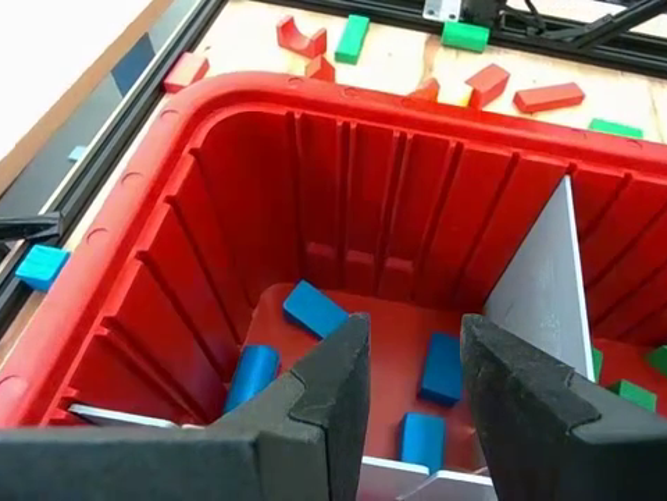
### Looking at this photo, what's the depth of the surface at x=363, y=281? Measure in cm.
Approximately 38.1 cm

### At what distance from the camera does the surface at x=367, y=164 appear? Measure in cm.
Approximately 27.5 cm

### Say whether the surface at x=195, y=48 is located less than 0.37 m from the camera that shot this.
No

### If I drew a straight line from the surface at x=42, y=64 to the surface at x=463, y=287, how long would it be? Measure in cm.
Approximately 49.6 cm

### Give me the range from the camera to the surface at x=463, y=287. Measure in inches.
Approximately 14.0 in

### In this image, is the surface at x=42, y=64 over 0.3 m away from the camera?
Yes

